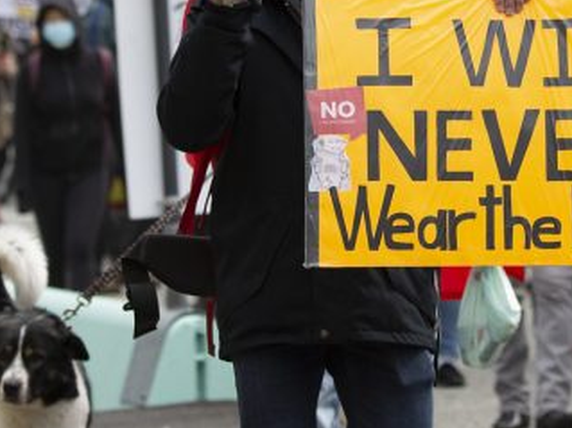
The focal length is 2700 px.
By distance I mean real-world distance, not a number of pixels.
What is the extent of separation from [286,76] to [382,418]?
762 mm

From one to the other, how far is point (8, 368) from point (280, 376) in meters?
2.53

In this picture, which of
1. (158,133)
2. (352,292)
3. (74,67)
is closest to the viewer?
(352,292)

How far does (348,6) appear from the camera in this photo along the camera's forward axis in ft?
19.1

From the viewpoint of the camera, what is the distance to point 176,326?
11784 millimetres

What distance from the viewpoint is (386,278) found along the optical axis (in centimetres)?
573

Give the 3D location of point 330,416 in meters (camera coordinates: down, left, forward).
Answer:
(0.57, -0.13, 7.57)

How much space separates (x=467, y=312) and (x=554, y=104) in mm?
639

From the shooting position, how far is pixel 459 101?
6125 millimetres

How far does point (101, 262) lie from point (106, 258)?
0.84m

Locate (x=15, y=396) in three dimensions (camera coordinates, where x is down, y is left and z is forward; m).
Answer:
(0.53, 0.79, 7.96)

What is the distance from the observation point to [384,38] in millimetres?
5916

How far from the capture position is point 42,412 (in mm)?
8137

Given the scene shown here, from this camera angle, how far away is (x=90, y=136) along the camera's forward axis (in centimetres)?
1388

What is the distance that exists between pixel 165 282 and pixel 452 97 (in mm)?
796

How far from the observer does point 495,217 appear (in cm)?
615

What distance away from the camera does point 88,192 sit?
45.7ft

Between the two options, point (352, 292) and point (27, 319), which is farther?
point (27, 319)

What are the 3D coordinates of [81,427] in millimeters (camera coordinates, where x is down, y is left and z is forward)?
(650, 622, 8281)

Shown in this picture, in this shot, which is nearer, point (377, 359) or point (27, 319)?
point (377, 359)

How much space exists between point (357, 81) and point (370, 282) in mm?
486

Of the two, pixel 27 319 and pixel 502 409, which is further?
pixel 502 409

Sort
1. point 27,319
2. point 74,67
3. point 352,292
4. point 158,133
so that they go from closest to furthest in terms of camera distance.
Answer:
point 352,292 → point 27,319 → point 158,133 → point 74,67
